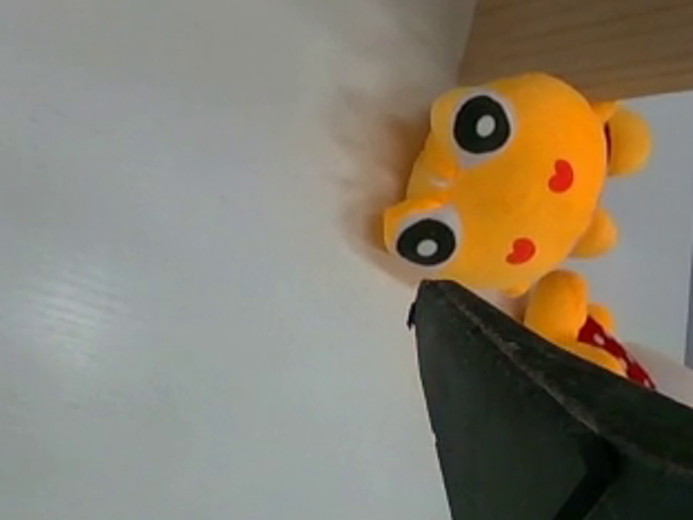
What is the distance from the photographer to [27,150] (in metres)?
0.296

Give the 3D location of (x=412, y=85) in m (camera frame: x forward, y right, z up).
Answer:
(0.483, 0.035, 0.096)

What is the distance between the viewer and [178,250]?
0.350 m

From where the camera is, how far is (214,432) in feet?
1.196

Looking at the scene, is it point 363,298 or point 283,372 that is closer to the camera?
point 283,372

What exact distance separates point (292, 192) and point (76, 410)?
5.78 inches

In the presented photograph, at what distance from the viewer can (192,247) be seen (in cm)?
35.6

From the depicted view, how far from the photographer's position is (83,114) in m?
0.314

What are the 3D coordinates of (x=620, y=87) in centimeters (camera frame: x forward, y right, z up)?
(45.6, 13.8, 8.8)

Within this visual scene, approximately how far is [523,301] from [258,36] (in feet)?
0.864

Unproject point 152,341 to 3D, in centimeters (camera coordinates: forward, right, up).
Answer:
(33.9, -7.7, -3.2)

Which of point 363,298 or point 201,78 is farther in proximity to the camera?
point 363,298

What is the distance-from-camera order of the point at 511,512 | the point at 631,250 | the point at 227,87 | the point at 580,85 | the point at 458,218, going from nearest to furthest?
the point at 511,512 < the point at 227,87 < the point at 458,218 < the point at 580,85 < the point at 631,250

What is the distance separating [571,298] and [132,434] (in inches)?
11.99

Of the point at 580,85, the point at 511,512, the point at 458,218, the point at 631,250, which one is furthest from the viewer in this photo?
the point at 631,250

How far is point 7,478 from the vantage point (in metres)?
0.289

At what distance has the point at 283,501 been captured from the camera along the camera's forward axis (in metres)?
0.396

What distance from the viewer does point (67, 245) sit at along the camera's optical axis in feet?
1.011

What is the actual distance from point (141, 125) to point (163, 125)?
0.012 metres

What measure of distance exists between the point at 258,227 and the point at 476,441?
10.88 inches

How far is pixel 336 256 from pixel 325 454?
3.71 inches

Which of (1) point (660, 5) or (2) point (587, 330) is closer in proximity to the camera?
(1) point (660, 5)

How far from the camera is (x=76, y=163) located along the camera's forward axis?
312 millimetres
